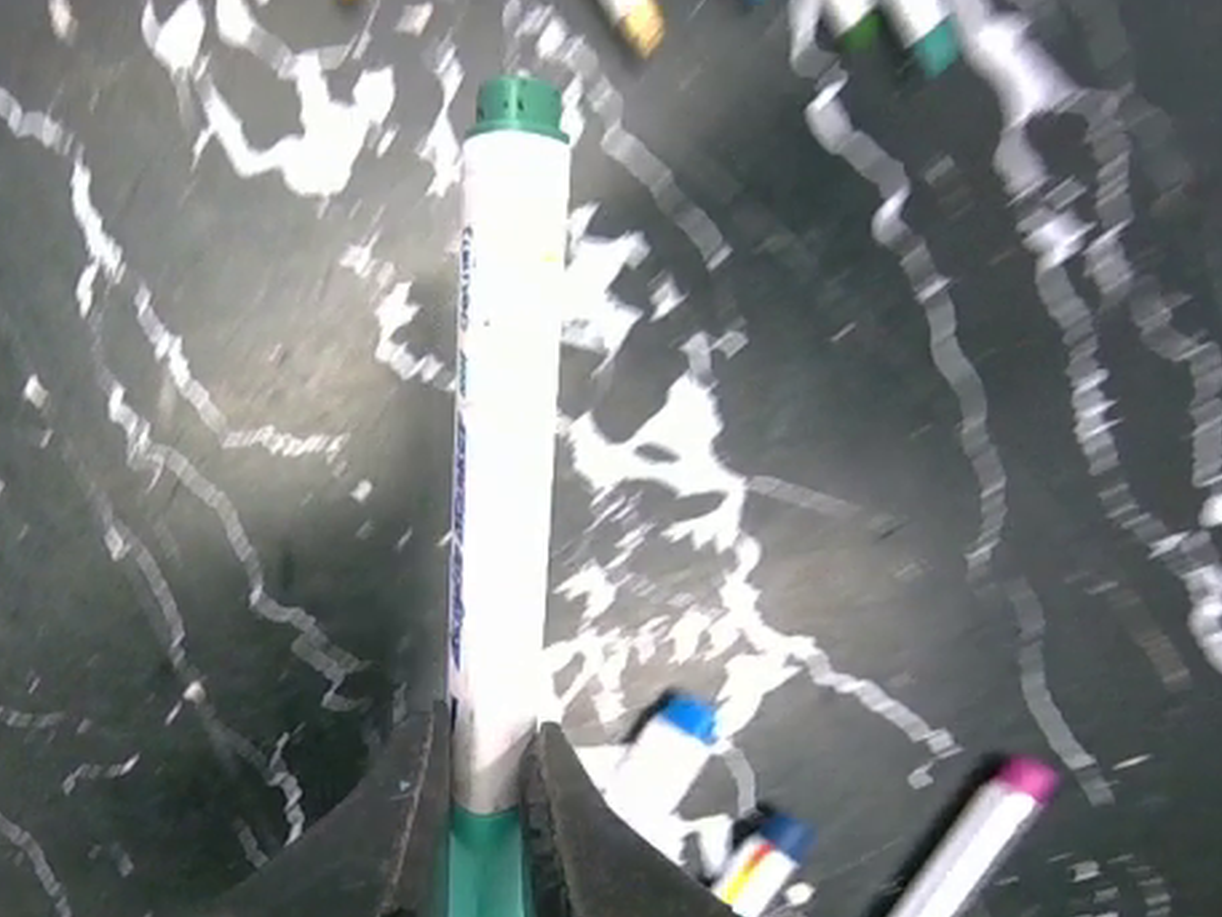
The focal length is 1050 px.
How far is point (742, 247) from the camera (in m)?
0.198
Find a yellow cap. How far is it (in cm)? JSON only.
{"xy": [640, 28], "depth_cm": 18.6}
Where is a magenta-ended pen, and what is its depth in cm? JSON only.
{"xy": [1009, 803], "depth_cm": 21.0}
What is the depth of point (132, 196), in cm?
18.0
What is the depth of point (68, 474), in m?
0.183
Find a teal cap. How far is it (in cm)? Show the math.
Position in the image: (514, 102)
Edge pixels: (476, 104), (561, 109)
Size in pixels = √((561 − 476)² + (109 − 104)²) = 85 px
Physical size ≈ 1.0 cm
Depth = focal length × physical size ÷ size in pixels = 1050 × 1.0 ÷ 85 = 12.4 cm
